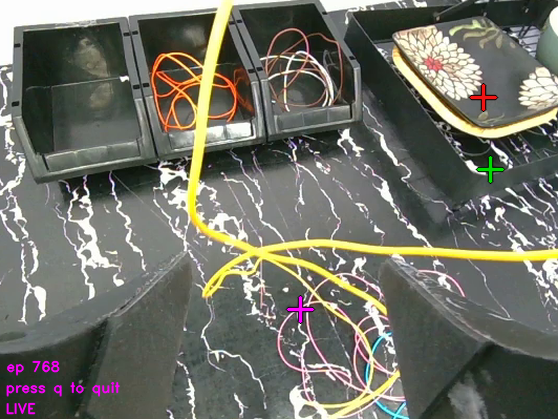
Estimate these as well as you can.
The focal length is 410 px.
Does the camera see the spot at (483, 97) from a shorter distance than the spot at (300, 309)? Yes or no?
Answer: No.
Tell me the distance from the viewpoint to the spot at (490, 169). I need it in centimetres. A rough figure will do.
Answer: 50 centimeters.
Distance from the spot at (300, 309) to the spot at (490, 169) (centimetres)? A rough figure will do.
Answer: 31 centimeters.
